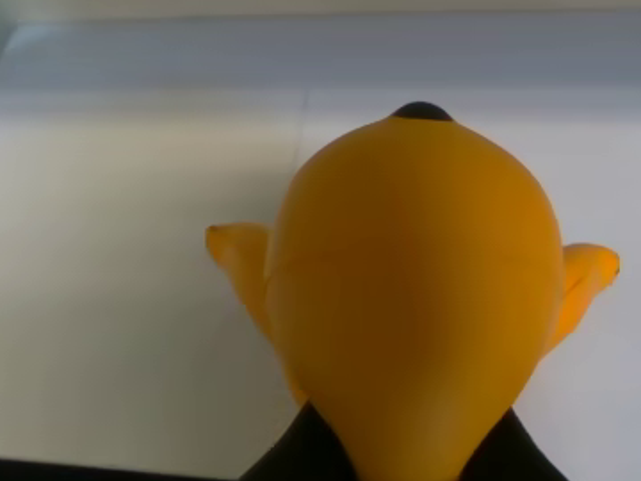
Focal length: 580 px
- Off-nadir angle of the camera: 29 degrees
